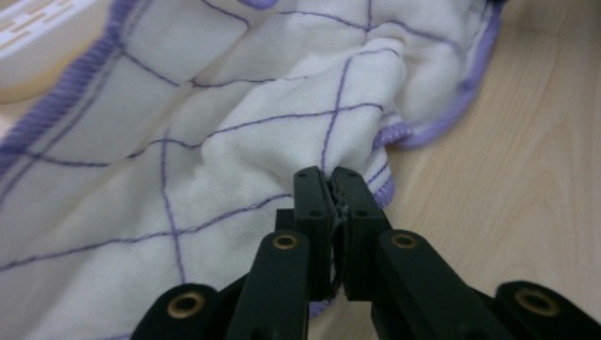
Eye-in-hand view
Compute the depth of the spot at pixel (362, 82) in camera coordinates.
Maybe 13.9 centimeters.
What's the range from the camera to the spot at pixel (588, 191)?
Somewhere near 12.6 centimeters.
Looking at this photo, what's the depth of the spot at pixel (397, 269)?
The camera is 6.1 centimeters from the spot at pixel (397, 269).
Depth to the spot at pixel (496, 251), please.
Its depth is about 11.6 centimeters.
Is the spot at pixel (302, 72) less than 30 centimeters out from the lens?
yes
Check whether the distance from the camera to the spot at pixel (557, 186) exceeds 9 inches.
no
